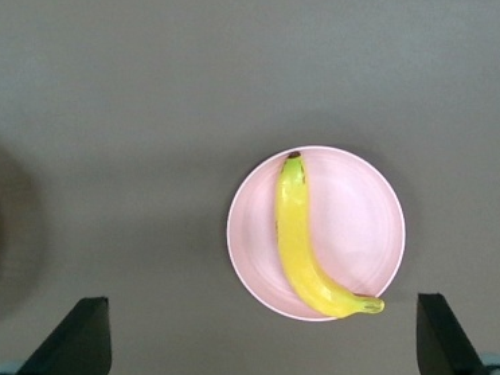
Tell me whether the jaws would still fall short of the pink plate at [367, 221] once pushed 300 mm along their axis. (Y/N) Y
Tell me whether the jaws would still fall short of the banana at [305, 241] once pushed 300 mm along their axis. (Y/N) Y
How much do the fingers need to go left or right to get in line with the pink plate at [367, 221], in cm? right by 9.4 cm
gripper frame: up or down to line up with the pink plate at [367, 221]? down
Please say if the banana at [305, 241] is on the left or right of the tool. right
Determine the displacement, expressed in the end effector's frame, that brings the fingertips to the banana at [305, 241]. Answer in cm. right by 2.3 cm, down by 12.4 cm, forward by 39.3 cm
